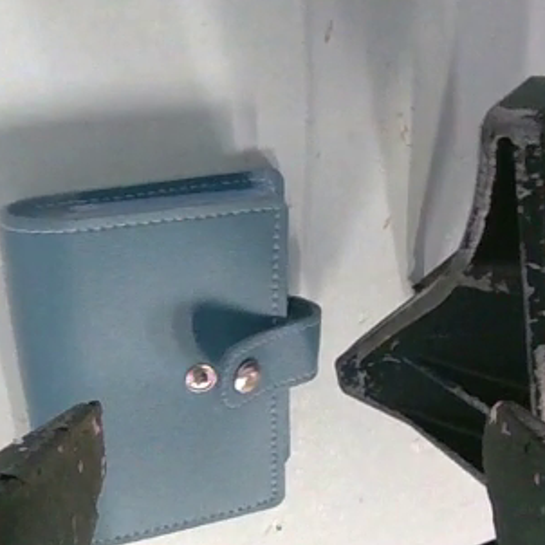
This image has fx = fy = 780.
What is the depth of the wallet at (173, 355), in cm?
22.0
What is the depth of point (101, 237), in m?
0.200
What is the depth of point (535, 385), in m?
0.165
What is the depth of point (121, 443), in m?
0.225
